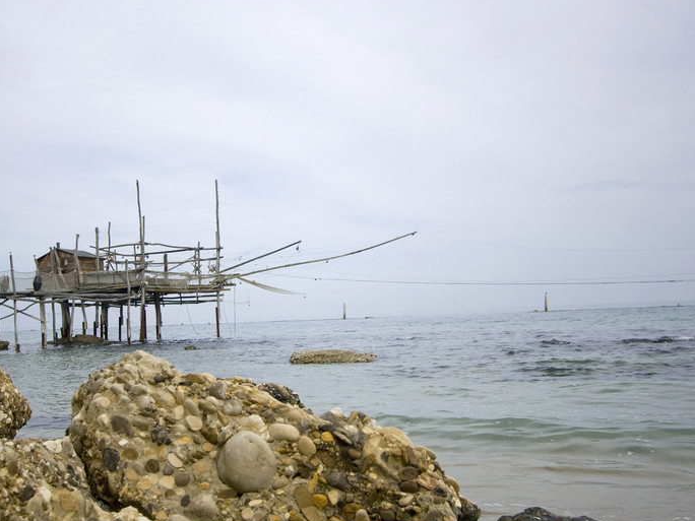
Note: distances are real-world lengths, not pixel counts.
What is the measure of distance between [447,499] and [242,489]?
0.78m

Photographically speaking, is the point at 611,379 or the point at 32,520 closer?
the point at 32,520

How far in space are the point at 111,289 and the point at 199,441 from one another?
161 centimetres

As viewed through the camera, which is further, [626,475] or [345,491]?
[626,475]

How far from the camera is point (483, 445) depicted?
9.23ft

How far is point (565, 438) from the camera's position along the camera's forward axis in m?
2.83

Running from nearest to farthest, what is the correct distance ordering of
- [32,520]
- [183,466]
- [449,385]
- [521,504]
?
1. [32,520]
2. [183,466]
3. [521,504]
4. [449,385]

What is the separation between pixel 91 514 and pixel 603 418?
2365 millimetres

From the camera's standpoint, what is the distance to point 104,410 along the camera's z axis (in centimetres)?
218

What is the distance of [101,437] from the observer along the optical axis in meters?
2.11

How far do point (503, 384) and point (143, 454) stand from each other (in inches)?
78.2

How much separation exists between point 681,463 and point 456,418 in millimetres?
981

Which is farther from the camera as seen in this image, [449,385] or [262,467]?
[449,385]

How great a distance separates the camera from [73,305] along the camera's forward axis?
135 inches

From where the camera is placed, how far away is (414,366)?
3302 millimetres

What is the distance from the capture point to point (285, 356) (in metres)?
3.12

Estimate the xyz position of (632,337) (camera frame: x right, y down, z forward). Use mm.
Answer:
(1637, 454, 3408)

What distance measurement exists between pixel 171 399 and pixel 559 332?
7.44 ft

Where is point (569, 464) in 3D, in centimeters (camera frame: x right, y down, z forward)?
(105, 98, 274)

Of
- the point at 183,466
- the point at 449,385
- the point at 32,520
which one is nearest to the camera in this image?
the point at 32,520

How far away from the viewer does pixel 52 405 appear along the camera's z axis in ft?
8.88

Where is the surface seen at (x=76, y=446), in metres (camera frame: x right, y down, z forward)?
(-1.12, 0.77, 2.18)

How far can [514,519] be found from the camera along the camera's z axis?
2597mm
